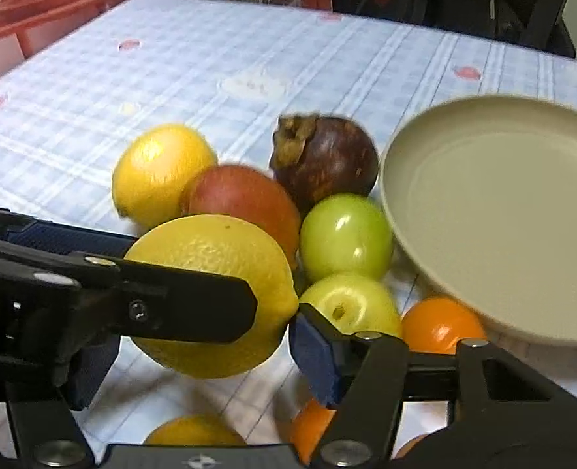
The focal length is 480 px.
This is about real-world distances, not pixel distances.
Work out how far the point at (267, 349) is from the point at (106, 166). 23.4 centimetres
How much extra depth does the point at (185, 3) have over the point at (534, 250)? 31.6 centimetres
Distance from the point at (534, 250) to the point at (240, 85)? 26.2 centimetres
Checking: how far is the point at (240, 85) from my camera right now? 38.8 centimetres
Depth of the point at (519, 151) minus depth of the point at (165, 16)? -23.5 centimetres
